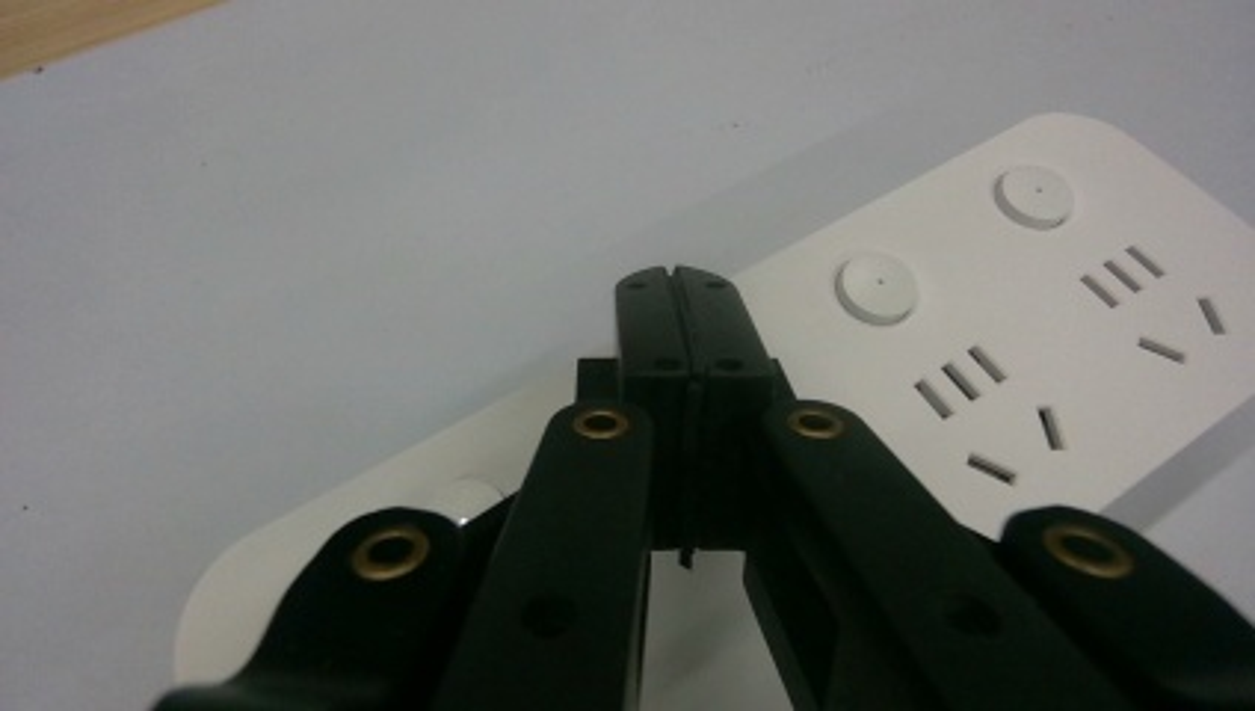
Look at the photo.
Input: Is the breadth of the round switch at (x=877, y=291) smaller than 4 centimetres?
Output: yes
